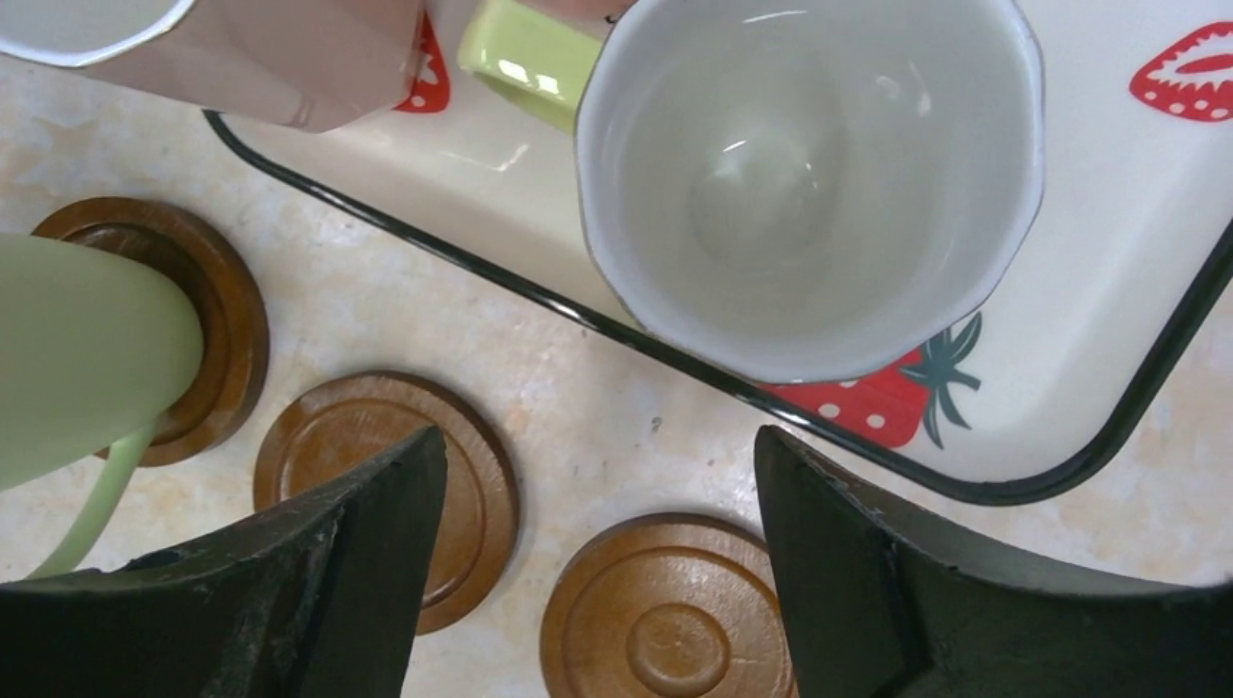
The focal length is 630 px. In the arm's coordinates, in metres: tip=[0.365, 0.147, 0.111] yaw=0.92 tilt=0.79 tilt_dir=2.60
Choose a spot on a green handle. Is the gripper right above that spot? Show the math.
Green handle: pixel (535, 61)
Going straight down, the gripper lands at: (631, 386)
Offset right in the image ≈ -0.011 m
Offset up in the image ≈ 0.082 m
Image right, in the arm's axes = (cos(yaw), sin(yaw)) = (cos(0.92), sin(0.92)) = (0.606, 0.796)
Image up, in the arm's axes = (-sin(yaw), cos(yaw)) = (-0.796, 0.606)
Move = offset right × image right + offset up × image up = -0.011 × (0.606, 0.796) + 0.082 × (-0.796, 0.606) = (-0.072, 0.041) m
Goal = tip + move = (0.365, 0.147) + (-0.072, 0.041) = (0.293, 0.188) m
Distance to move = √((-0.072)² + 0.041²) = 0.083 m
Lined up (within 0.02 m)? 0.083 ≥ 0.02, so no
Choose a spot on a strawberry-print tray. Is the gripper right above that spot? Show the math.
Strawberry-print tray: pixel (1104, 290)
Going straight down, the gripper lands at: (631, 386)
Offset right in the image ≈ 0.164 m
Offset up in the image ≈ 0.038 m
Image right, in the arm's axes = (cos(yaw), sin(yaw)) = (cos(0.92), sin(0.92)) = (0.606, 0.796)
Image up, in the arm's axes = (-sin(yaw), cos(yaw)) = (-0.796, 0.606)
Move = offset right × image right + offset up × image up = 0.164 × (0.606, 0.796) + 0.038 × (-0.796, 0.606) = (0.069, 0.154) m
Goal = tip + move = (0.365, 0.147) + (0.069, 0.154) = (0.434, 0.301) m
Distance to move = √(0.069² + 0.154²) = 0.169 m
Lined up (within 0.02 m)? 0.169 ≥ 0.02, so no
